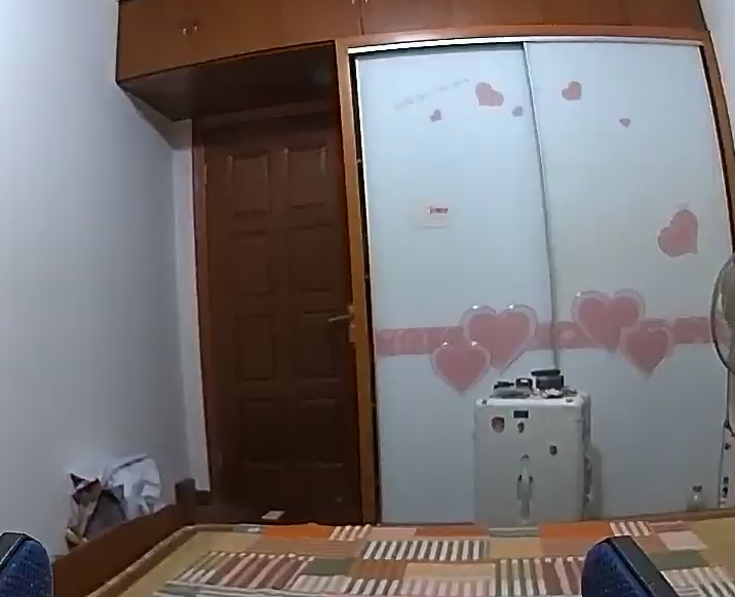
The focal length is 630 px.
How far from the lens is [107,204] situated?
2.480m

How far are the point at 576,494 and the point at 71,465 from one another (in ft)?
5.710

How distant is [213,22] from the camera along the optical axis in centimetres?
252.4

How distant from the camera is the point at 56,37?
2091 mm

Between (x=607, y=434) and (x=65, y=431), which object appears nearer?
(x=65, y=431)

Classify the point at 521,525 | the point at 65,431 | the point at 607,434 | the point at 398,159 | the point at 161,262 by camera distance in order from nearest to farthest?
the point at 521,525, the point at 65,431, the point at 607,434, the point at 398,159, the point at 161,262

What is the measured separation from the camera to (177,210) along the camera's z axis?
315.8 centimetres

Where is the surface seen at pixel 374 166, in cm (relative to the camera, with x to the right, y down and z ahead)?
(3.0, -51.5, 244.9)

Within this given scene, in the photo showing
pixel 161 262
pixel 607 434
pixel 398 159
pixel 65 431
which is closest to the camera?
pixel 65 431

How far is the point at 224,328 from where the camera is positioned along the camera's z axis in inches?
122.26

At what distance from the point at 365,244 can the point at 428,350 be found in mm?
464

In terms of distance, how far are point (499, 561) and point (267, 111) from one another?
2.543 meters

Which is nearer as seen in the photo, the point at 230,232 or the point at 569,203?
the point at 569,203

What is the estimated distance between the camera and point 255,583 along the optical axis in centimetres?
118.8

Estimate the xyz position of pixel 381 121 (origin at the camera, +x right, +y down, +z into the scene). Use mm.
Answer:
(61, -702, 2452)

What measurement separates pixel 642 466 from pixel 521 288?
2.695ft

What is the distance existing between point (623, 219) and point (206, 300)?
198.9 centimetres

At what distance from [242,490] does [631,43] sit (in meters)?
2.747

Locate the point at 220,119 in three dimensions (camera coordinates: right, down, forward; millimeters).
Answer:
(-751, -949, 3175)

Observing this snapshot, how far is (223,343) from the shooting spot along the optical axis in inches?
122.09

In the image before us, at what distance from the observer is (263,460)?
3.031m

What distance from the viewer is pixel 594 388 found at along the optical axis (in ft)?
7.412
